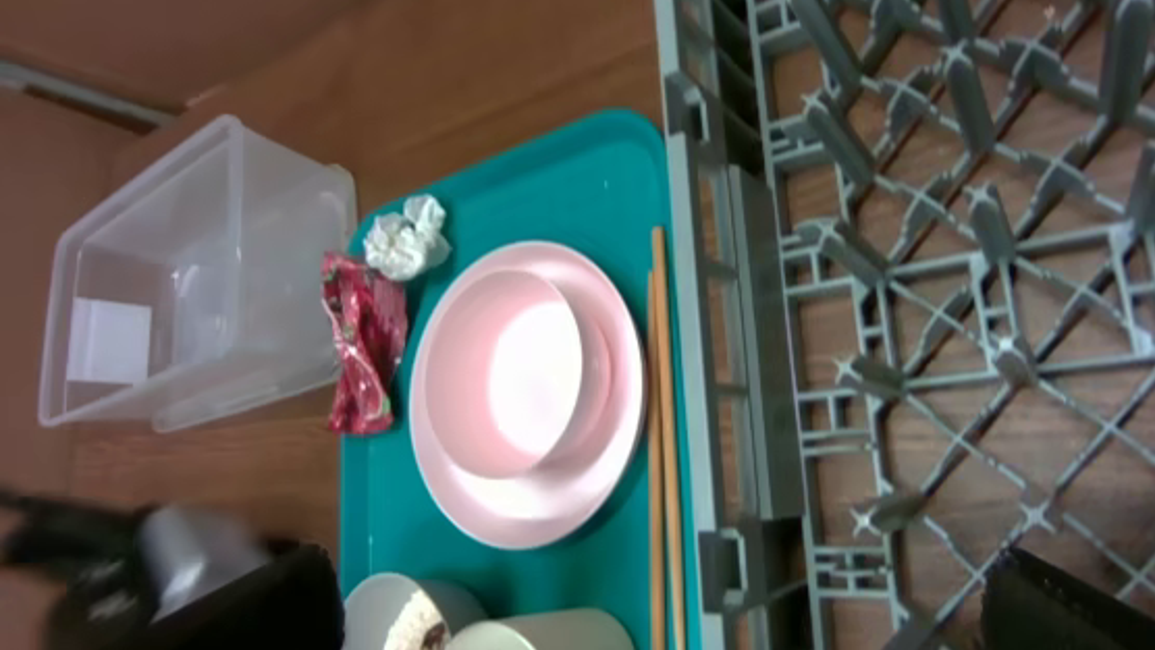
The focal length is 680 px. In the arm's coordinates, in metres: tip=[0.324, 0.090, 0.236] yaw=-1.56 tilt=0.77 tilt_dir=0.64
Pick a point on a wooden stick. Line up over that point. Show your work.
Wooden stick: at (667, 399)
Spot straight below the gripper: (926, 494)
Gap right in the image ≈ -0.132 m
Gap up in the image ≈ 0.045 m
Image right, in the arm's axes = (cos(yaw), sin(yaw)) = (cos(-1.56), sin(-1.56)) = (0.011, -1.000)
Image up, in the arm's axes = (-sin(yaw), cos(yaw)) = (1.000, 0.011)
Move = gap right × image right + gap up × image up = -0.132 × (0.011, -1.000) + 0.045 × (1.000, 0.011) = (0.044, 0.132) m
New position = tip + move = (0.324, 0.090) + (0.044, 0.132) = (0.368, 0.222) m
Length of the move = √(0.044² + 0.132²) = 0.139 m
Lined up before moving (within 0.02 m)? 0.139 ≥ 0.02, so no
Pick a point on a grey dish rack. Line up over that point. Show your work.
Grey dish rack: at (732, 25)
Spot straight below the gripper: (926, 494)
Gap right in the image ≈ -0.076 m
Gap up in the image ≈ 0.235 m
Image right, in the arm's axes = (cos(yaw), sin(yaw)) = (cos(-1.56), sin(-1.56)) = (0.011, -1.000)
Image up, in the arm's axes = (-sin(yaw), cos(yaw)) = (1.000, 0.011)
Move = gap right × image right + gap up × image up = -0.076 × (0.011, -1.000) + 0.235 × (1.000, 0.011) = (0.234, 0.079) m
New position = tip + move = (0.324, 0.090) + (0.234, 0.079) = (0.558, 0.169) m
Length of the move = √(0.234² + 0.079²) = 0.247 m
Lined up before moving (within 0.02 m)? 0.247 ≥ 0.02, so no
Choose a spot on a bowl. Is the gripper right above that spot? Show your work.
Bowl: at (514, 351)
Spot straight below the gripper: (926, 494)
Gap right in the image ≈ -0.248 m
Gap up in the image ≈ 0.081 m
Image right, in the arm's axes = (cos(yaw), sin(yaw)) = (cos(-1.56), sin(-1.56)) = (0.011, -1.000)
Image up, in the arm's axes = (-sin(yaw), cos(yaw)) = (1.000, 0.011)
Move = gap right × image right + gap up × image up = -0.248 × (0.011, -1.000) + 0.081 × (1.000, 0.011) = (0.078, 0.249) m
New position = tip + move = (0.324, 0.090) + (0.078, 0.249) = (0.402, 0.339) m
Length of the move = √(0.078² + 0.249²) = 0.261 m
Lined up (within 0.02 m)? 0.261 ≥ 0.02, so no
